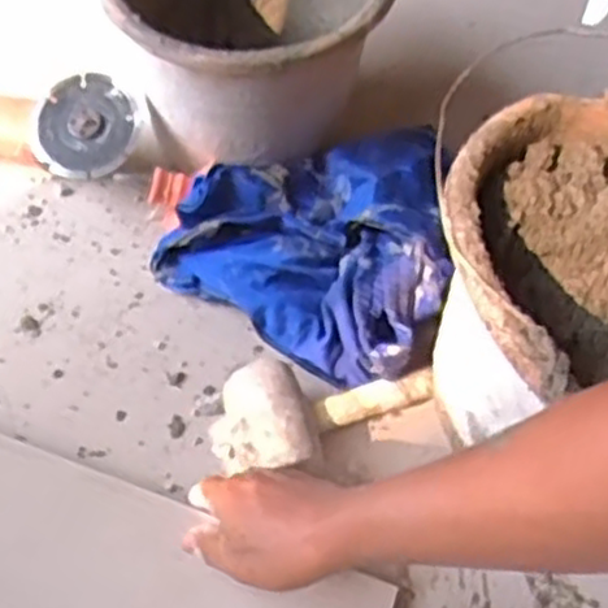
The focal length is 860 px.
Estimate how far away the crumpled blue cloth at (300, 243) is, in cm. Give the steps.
Edges: (150, 262), (452, 264)
Real size ≈ 26.2 cm
Apparent size = √((452 - 150)² + (264 - 262)²) = 302 px
Distance from the camera = focal length × real size / apparent size = 860 × 26.2 / 302 = 74.6 cm
